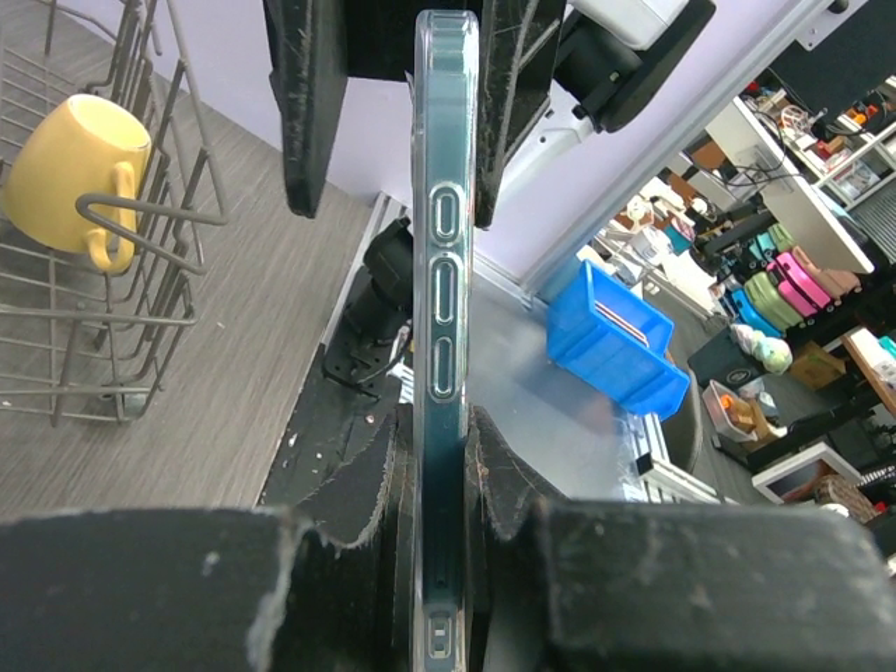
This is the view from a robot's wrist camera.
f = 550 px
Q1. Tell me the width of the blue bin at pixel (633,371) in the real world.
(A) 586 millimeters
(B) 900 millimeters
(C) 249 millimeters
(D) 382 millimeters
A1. C

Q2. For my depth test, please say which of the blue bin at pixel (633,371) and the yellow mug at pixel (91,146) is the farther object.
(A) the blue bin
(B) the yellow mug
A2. A

